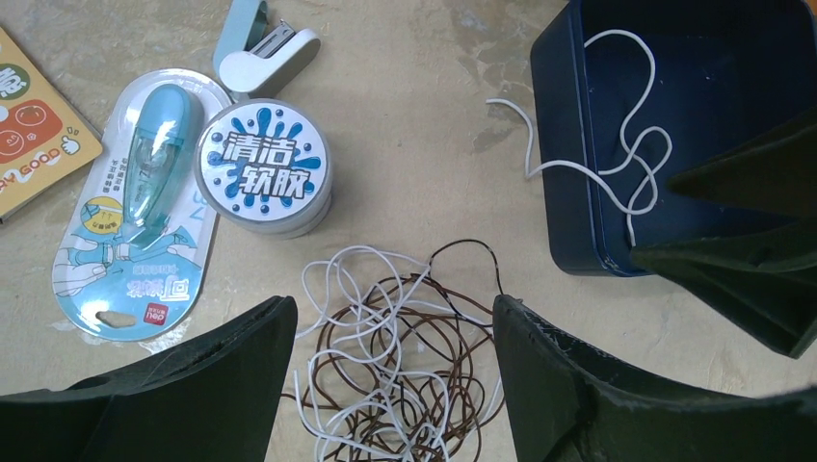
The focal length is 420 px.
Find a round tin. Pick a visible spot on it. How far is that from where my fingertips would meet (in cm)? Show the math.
Where the fingertips would meet: pixel (392, 305), depth ≈ 14.8 cm
Round tin: pixel (262, 149), depth ≈ 19.9 cm
Ahead = object depth - fingertip depth = 19.9 - 14.8 = 5.1 cm
Right of the fingertips ≈ -6.6 cm
Down from the fingertips ≈ -6.6 cm
Straight-line distance = √(ahead² + right² + down²) = √(5.1² + (-6.6)² + (-6.6)²) = 10.6 cm
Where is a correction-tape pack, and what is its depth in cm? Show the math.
Location: (134, 247)
Opposite edges: (106, 337), (194, 73)
Size in pixels = √((194 - 106)² + (337 - 73)²) = 278 px
Actual size ≈ 16.9 cm
Depth = focal length × actual size / size in pixels = 420 × 16.9 / 278 = 25.5 cm
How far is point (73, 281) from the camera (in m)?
0.238
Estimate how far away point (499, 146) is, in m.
0.296
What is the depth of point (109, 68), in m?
0.254
